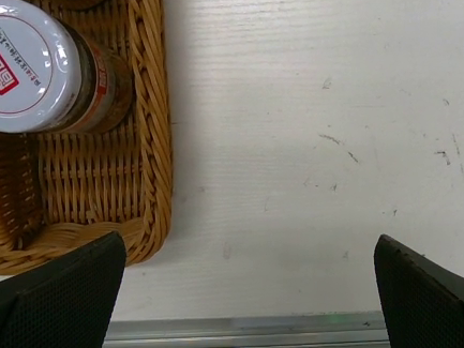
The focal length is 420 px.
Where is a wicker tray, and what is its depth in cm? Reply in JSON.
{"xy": [12, 201], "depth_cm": 26.5}
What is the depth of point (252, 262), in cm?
32.7
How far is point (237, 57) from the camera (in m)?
0.291
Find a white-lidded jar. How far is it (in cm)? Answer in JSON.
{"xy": [19, 71], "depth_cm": 19.1}
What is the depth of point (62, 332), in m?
0.105
